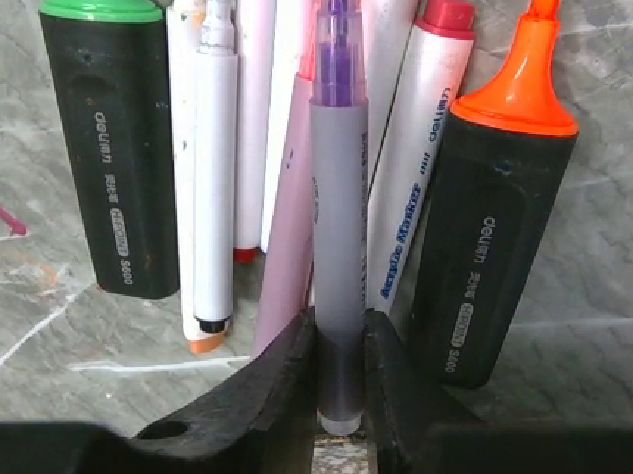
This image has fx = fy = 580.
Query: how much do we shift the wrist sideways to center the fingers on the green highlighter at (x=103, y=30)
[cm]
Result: left: 4.9cm
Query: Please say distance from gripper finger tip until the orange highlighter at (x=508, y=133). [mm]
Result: 64mm
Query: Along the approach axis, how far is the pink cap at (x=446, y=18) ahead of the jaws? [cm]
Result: 2.7cm
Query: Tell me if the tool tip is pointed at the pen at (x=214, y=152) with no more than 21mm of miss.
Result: nope
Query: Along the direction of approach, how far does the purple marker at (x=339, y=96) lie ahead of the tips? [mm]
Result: 8mm
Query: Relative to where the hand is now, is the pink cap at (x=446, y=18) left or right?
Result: right
